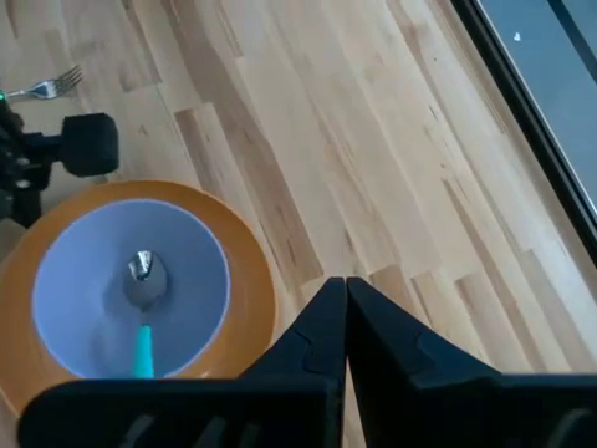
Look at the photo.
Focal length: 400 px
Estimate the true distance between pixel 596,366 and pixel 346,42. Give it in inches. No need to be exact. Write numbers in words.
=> Nineteen inches.
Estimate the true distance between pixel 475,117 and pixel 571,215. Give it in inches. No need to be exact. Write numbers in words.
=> Seven inches.
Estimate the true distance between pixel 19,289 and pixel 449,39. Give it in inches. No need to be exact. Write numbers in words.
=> Twenty-three inches.
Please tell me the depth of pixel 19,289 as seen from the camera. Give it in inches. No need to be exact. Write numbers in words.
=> Fourteen inches.
